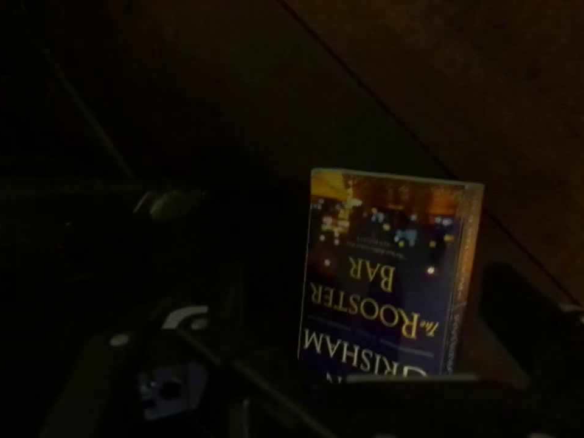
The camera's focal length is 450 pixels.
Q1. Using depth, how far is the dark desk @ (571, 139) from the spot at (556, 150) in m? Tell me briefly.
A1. My estimate is 0.009 m.

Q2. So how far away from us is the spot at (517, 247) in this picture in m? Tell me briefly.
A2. 0.270 m or so.

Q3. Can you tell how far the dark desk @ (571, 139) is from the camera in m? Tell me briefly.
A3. The dark desk @ (571, 139) sits about 0.251 m away.

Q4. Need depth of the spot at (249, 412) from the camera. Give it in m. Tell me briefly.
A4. 0.095 m.

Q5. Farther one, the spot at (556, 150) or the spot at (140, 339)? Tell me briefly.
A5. That's the spot at (556, 150).

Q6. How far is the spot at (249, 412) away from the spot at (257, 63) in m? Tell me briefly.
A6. Somewhere around 0.315 m.

